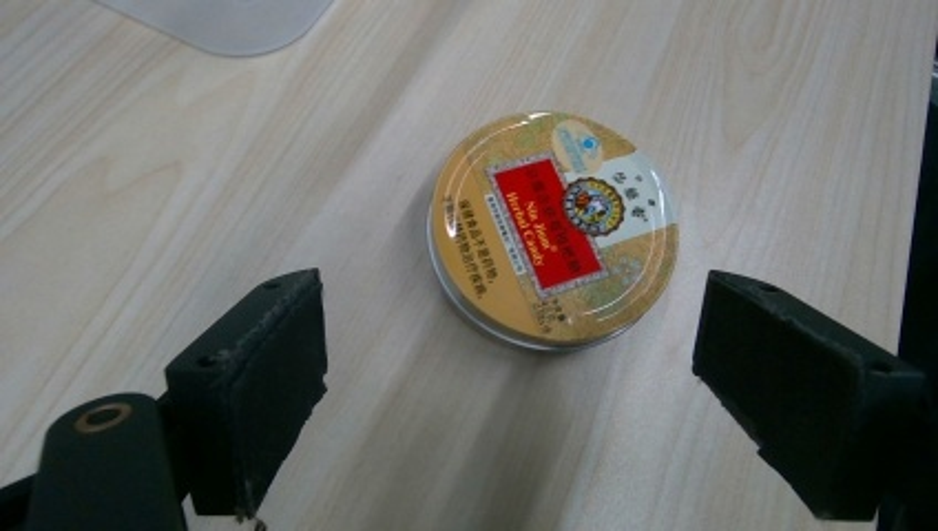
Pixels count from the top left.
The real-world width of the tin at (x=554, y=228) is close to 68 millimeters.
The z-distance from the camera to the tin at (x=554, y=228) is 132 millimeters.
